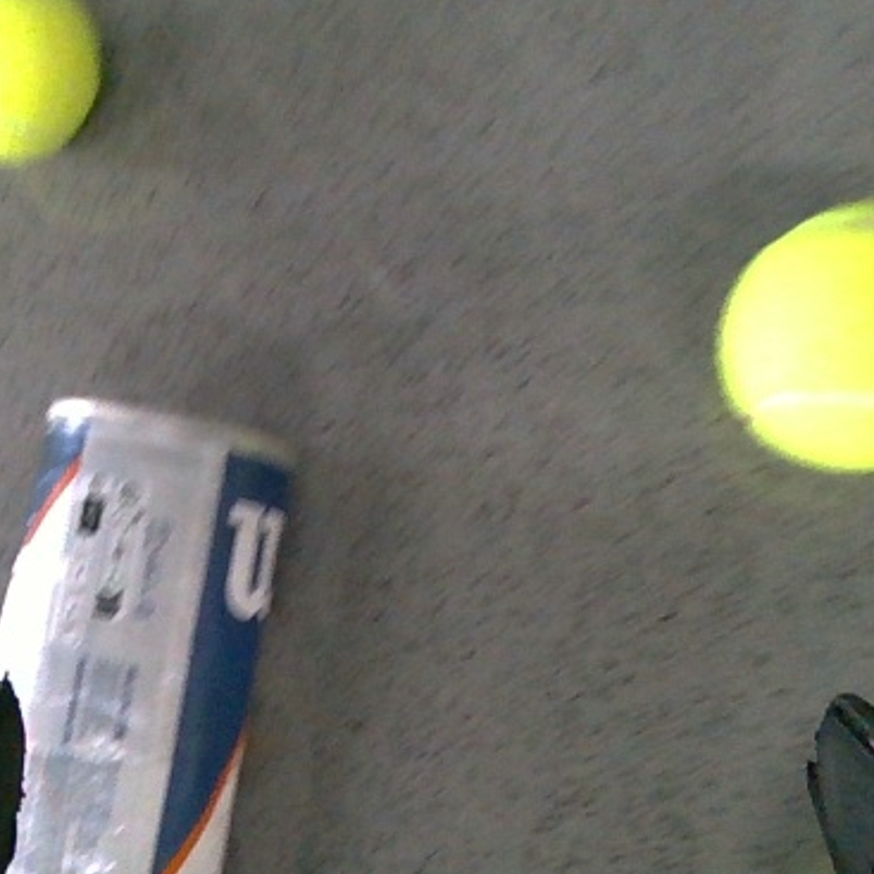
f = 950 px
Current distance from fingertips to the can at 139,596? Tell me briefly.
154mm from the fingertips.
